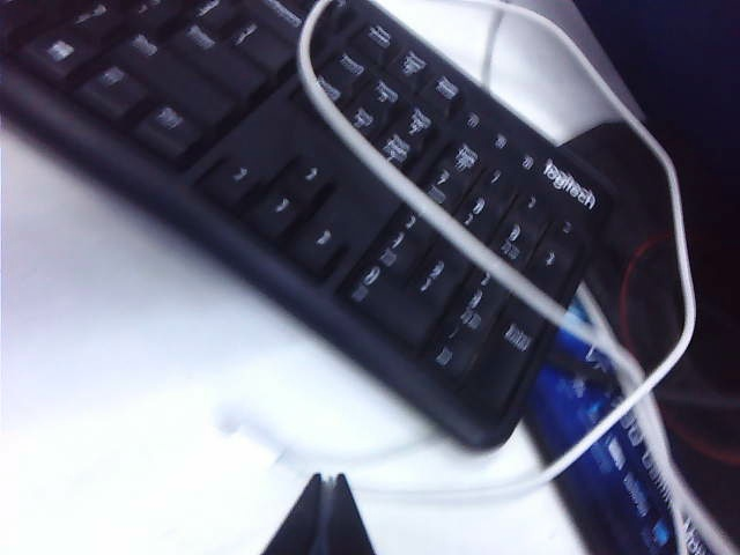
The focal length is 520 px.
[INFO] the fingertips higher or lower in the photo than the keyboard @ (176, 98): Lower
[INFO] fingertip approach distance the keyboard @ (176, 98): 13.1 centimetres
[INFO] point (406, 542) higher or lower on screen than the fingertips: Lower
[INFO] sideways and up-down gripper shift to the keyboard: Left 6.6 centimetres / up 3.7 centimetres
